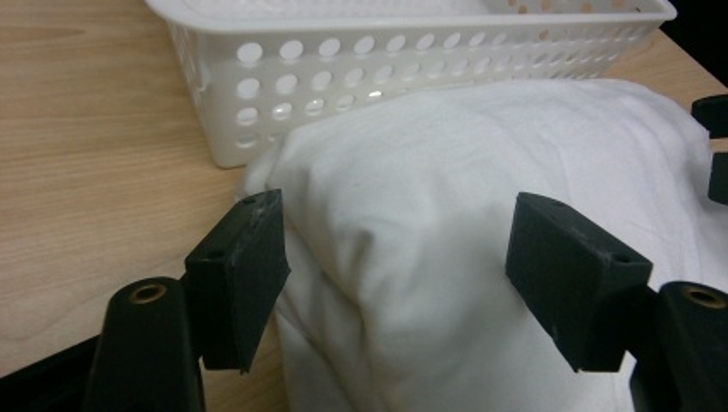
Estimate the real-world distance between the surface at [375, 93] and the surface at [478, 157].
Answer:
Close to 6.0 centimetres.
Let me know the depth of the surface at [450, 71].
Answer:
It's about 18.4 centimetres away.
Locate the cloth with one point.
Answer:
[447, 224]
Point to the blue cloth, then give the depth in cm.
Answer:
I can't see the blue cloth here.
